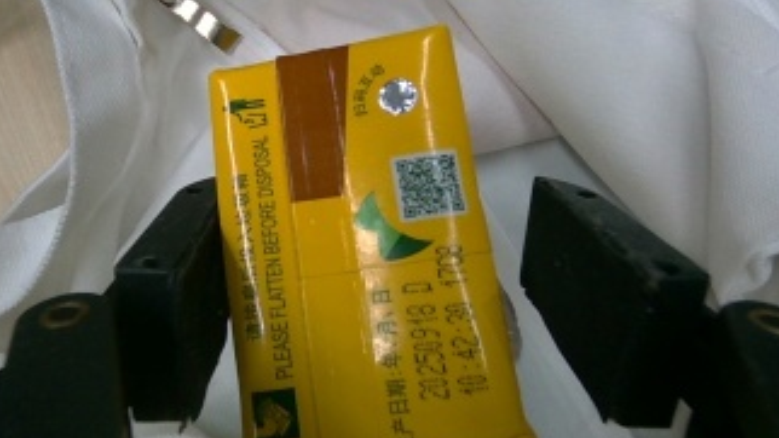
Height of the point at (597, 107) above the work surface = 3.0 centimeters
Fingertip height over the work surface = 7.8 centimeters
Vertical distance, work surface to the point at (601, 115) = 3.0 centimeters
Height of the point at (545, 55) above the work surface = 3.0 centimeters
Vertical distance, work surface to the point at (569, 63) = 3.2 centimeters
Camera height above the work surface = 18.8 centimeters
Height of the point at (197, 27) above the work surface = 2.6 centimeters
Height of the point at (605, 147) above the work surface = 2.5 centimeters
